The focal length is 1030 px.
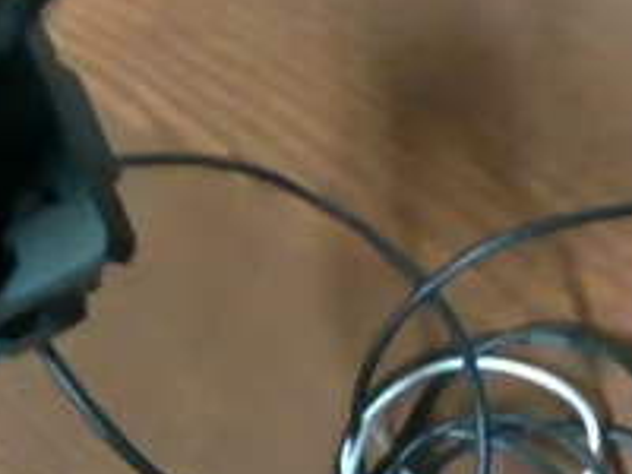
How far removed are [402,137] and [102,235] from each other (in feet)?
0.877

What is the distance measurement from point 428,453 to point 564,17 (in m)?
0.207

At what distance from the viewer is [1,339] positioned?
0.220m

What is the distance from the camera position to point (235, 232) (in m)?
0.463

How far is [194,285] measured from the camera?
457mm

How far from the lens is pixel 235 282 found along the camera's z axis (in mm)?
451

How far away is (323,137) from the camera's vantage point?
0.471 metres

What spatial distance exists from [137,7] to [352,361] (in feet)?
0.752

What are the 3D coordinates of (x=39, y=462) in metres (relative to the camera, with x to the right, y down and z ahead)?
(-0.116, 0.096, 0.441)

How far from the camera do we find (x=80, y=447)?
1.439ft

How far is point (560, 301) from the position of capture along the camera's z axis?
1.321 feet

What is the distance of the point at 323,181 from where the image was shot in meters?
0.460

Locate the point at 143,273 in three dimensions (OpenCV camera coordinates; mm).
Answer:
(-75, 17, 467)

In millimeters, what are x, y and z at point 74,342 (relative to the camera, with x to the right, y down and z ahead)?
(-105, 47, 462)

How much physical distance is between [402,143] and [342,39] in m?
0.067

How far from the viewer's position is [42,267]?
209mm

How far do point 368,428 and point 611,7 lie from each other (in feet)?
0.712
